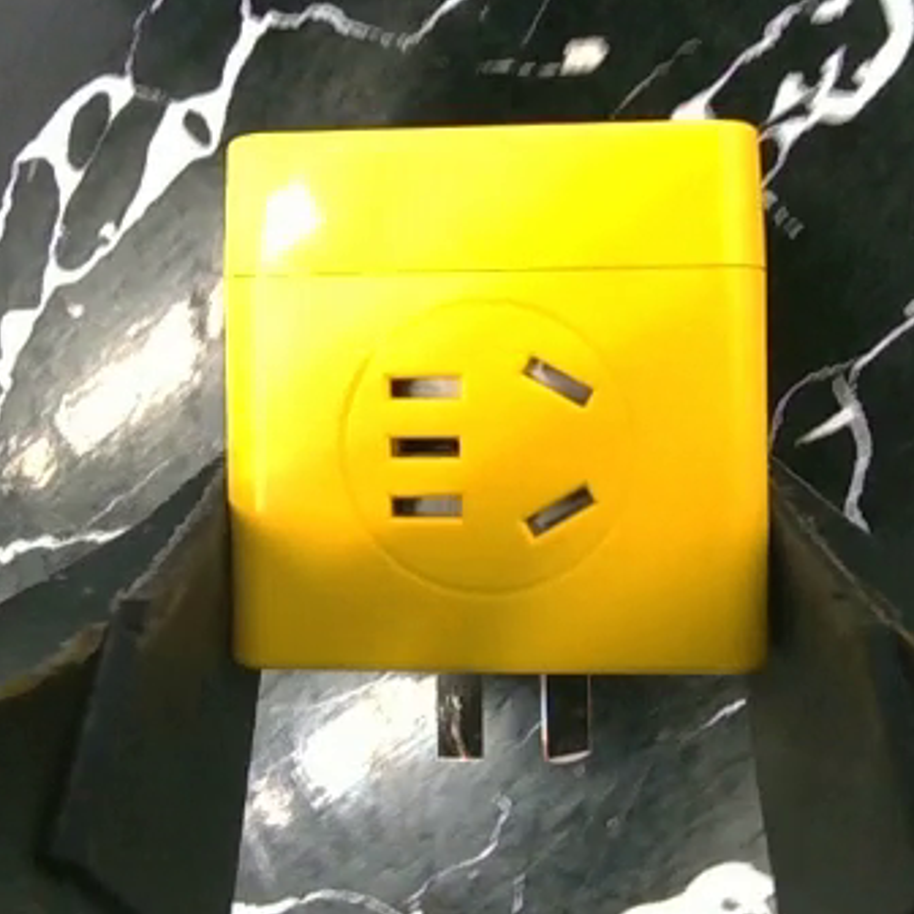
Query: How wide does the yellow adapter measure?
A. 412 mm B. 111 mm C. 214 mm D. 58 mm
Result: D
